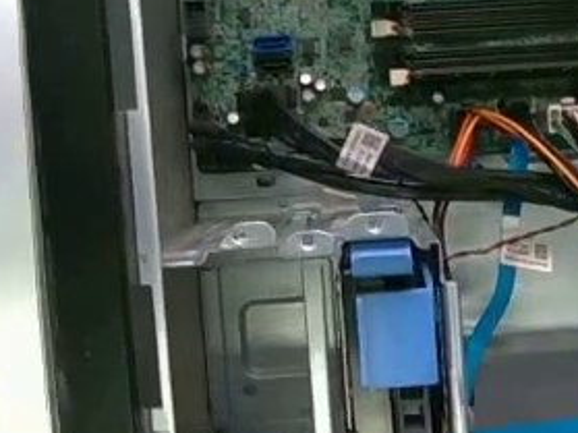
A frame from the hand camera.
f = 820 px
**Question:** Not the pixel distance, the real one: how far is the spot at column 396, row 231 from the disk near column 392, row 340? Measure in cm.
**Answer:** 3.0 cm

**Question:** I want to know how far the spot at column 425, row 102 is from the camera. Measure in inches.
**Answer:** 13.9 in

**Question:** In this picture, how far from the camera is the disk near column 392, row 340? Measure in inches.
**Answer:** 8.8 in

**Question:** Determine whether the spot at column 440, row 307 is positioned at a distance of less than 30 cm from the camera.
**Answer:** Yes

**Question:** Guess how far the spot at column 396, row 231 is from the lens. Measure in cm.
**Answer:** 22.0 cm

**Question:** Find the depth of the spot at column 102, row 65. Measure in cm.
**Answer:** 20.8 cm

